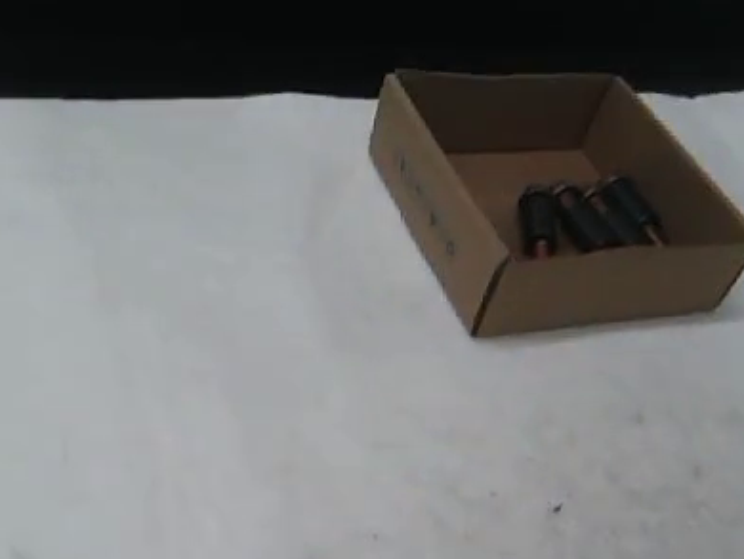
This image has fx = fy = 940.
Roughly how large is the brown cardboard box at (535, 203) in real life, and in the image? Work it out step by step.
Physical size ≈ 17.4 cm
Edges: (397, 203), (729, 203)
Apparent size = 729 - 397 = 332 px
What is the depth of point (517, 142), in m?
0.569
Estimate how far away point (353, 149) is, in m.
0.533
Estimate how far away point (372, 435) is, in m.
0.388
